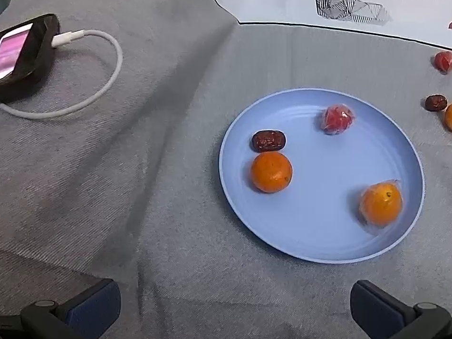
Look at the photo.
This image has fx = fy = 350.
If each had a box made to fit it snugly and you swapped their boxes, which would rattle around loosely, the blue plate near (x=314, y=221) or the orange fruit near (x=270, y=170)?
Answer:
The orange fruit
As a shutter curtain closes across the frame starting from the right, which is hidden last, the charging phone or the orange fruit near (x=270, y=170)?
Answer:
The charging phone
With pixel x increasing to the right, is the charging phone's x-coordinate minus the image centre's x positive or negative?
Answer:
Negative
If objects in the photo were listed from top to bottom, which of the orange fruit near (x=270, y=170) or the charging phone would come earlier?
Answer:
The charging phone
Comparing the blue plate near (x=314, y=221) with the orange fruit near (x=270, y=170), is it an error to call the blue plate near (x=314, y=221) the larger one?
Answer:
No
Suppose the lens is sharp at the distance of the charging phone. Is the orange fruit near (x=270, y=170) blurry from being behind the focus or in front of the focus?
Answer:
Behind the focus
